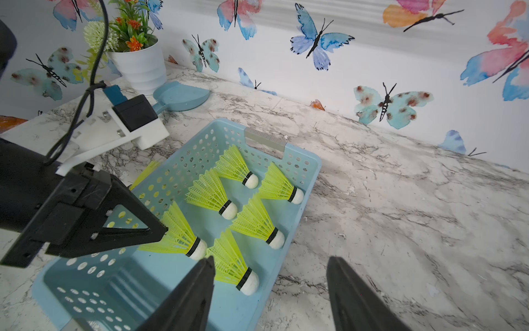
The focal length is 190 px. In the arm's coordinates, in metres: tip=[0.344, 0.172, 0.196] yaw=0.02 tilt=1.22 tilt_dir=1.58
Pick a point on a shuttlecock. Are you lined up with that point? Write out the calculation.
Shuttlecock: at (234, 272)
Where the gripper would land if it went straight down: (263, 317)
Gap right in the picture ≈ -0.037 m
Gap up in the picture ≈ 0.039 m
Picture right, in the arm's axes = (cos(yaw), sin(yaw)) = (cos(0.02), sin(0.02)) = (1.000, 0.020)
Picture up, in the arm's axes = (-sin(yaw), cos(yaw)) = (-0.020, 1.000)
Move = gap right · picture right + gap up · picture up = -0.037 · (1.000, 0.020) + 0.039 · (-0.020, 1.000) = (-0.038, 0.038) m
Goal = tip + move = (0.344, 0.172) + (-0.038, 0.038) = (0.306, 0.210) m
Distance to move = √((-0.038)² + 0.038²) = 0.054 m
Lined up (within 0.02 m)? 0.054 ≥ 0.02, so no
